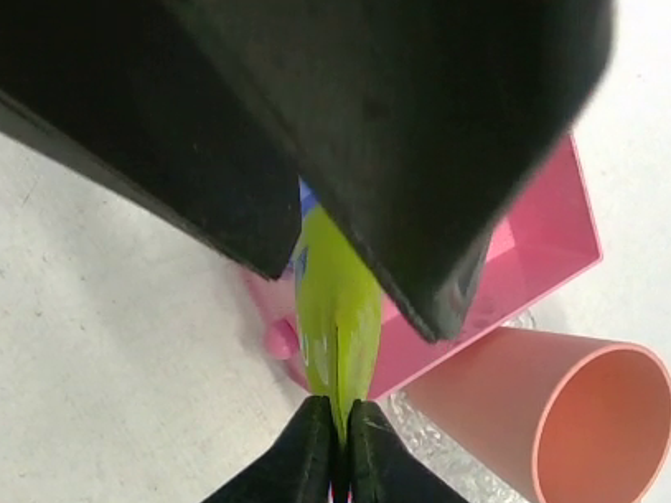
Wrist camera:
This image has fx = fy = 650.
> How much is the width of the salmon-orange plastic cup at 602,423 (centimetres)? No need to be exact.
~11 cm.
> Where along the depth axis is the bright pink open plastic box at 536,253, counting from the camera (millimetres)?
~377 mm.
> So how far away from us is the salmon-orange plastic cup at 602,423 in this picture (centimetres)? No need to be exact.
~33 cm.
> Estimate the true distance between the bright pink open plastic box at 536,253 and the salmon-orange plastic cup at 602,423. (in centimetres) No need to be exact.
~10 cm.
